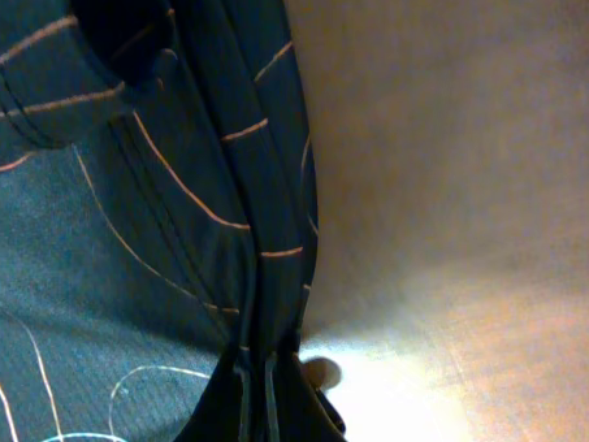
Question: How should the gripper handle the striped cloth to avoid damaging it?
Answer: Grip it gently and lift slowly

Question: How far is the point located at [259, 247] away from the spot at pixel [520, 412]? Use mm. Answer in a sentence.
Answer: Between the point located at [259, 247] and the spot at pixel [520, 412], the distance is 79 mm.

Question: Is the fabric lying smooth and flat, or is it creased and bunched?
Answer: Creased and bunched

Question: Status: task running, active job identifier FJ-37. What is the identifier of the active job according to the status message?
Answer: The active job identifier is FJ-37.

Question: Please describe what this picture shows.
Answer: A dark blue cloth with thin, light-coloured lines lies in folds on a brownish surface, with the dark tips of a gripper visible at the bottom edge.

